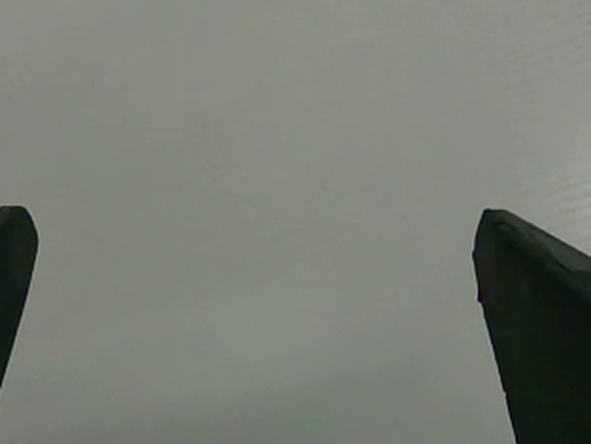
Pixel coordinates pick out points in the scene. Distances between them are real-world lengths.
Straight-line distance, the point at (565, 424) to the point at (270, 199): 25.0 cm.
The image puts the point at (89, 67) at a depth of 38.6 cm.
The range from the camera to the point at (314, 197) is 34.4 cm.
The point at (463, 140) has a depth from the camera of 32.8 cm.
In the real scene, the point at (463, 140) and the point at (63, 290) are separated by 20.9 cm, point to point.
